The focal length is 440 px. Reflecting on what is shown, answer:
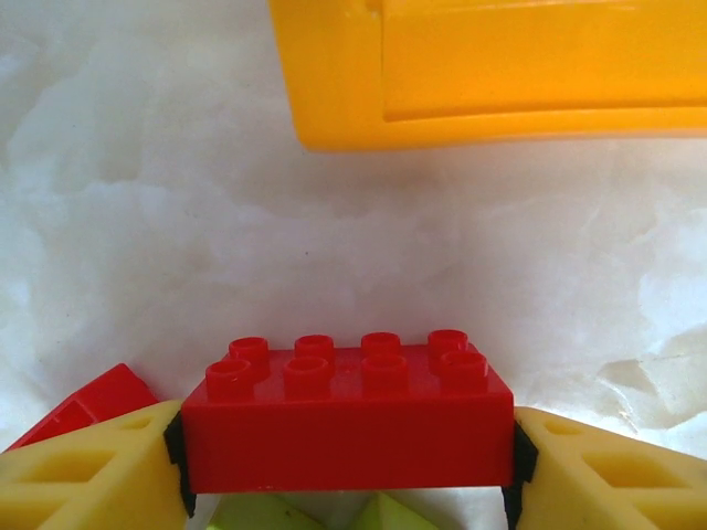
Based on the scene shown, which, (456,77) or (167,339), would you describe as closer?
(456,77)

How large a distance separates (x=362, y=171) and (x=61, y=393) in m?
0.101

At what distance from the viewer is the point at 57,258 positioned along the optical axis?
11.2cm

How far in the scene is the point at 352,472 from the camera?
0.083 m

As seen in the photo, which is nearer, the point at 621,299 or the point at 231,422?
the point at 231,422

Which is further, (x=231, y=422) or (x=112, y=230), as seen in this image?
(x=112, y=230)

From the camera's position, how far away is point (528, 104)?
0.071 metres

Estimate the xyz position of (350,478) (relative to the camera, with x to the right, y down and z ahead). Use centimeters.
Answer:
(0.1, 4.0, 8.3)

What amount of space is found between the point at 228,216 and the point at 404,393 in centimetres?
6.1

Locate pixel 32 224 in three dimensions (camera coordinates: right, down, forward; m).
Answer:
(-0.081, -0.011, 0.111)

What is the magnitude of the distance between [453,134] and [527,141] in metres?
0.040

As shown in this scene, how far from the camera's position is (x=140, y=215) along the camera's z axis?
0.110 meters

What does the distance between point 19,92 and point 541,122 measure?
12.1 centimetres

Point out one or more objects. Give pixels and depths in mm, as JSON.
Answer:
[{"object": "red two-by-four brick", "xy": [347, 431], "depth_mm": 82}]

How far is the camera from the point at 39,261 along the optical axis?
0.113 meters

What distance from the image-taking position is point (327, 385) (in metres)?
0.087

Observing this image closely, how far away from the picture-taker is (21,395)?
0.387ft

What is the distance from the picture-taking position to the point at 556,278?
0.109 metres
